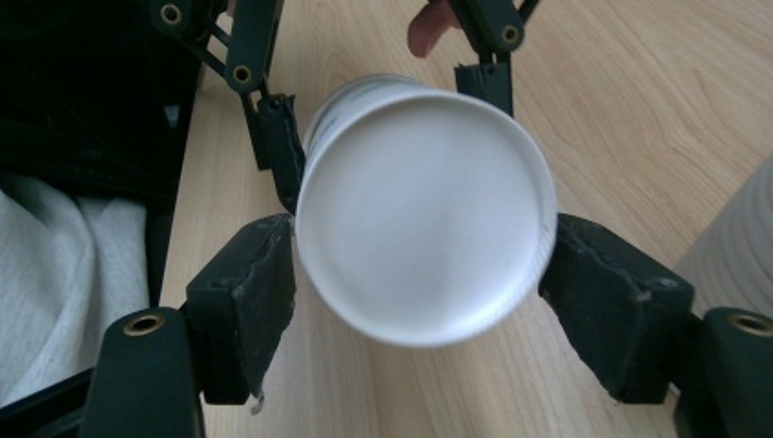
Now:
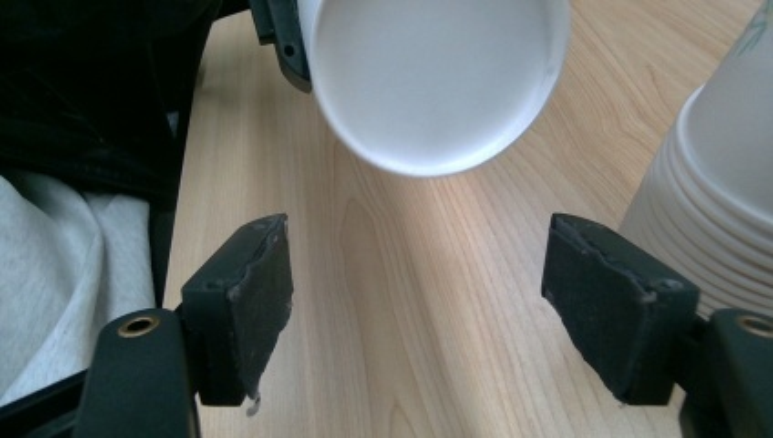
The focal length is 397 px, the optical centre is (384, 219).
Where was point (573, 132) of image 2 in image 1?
[611, 145]
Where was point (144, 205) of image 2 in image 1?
[141, 209]
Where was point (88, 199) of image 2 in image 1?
[80, 205]
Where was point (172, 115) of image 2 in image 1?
[171, 110]
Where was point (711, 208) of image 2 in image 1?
out of view
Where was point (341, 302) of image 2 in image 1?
[352, 333]
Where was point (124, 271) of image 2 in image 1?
[116, 285]
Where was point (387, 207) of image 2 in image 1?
hidden
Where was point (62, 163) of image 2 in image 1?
[52, 164]
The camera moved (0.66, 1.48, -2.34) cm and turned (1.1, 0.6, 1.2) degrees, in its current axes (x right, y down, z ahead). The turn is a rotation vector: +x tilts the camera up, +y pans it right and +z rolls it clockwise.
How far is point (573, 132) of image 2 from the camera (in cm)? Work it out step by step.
In image 1: (611, 145)
Lens distortion: small
Without the rotation = (611, 145) rotated by (-1.1, -0.6, -1.2) degrees = (603, 149)
Shift in x = 603 - 573 = 30 px
Pixels from centre = 603 - 384 = 219 px
Depth = (focal length · move right - pixels from centre · move ahead) / shift = (397 · 0.66 - 219 · (-2.34)) / 30 = (262.02 - (-512.46)) / 30 = 774.48 / 30 = 25.8 cm
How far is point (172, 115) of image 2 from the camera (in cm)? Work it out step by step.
In image 1: (171, 110)
Lens distortion: small
Without the rotation = (171, 110) rotated by (-1.1, -0.6, -1.2) degrees = (165, 122)
Shift in x = 165 - 172 = -7 px, too small to triangulate
Estimated depth ≈ 38.6 cm
